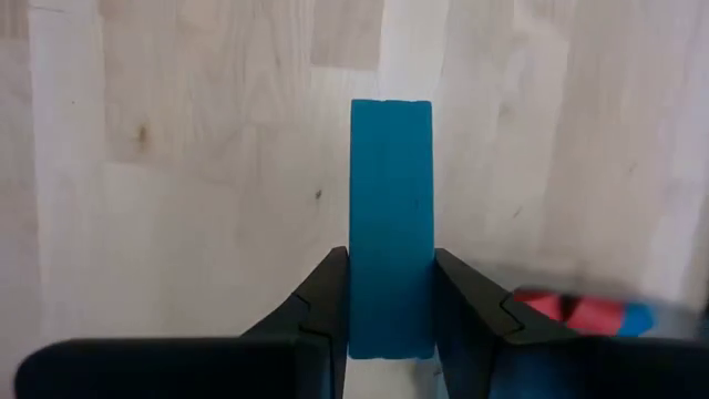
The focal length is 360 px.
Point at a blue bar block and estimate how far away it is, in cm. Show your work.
Position in the image: (392, 129)
Edge pixels: (391, 101), (391, 358)
Size in pixels = 358 − 101 = 257 px
Actual size ≈ 7.2 cm
Depth = focal length × actual size ÷ size in pixels = 360 × 7.2 ÷ 257 = 10.1 cm
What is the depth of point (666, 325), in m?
0.302
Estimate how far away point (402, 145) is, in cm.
10.3
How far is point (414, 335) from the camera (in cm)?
9.6
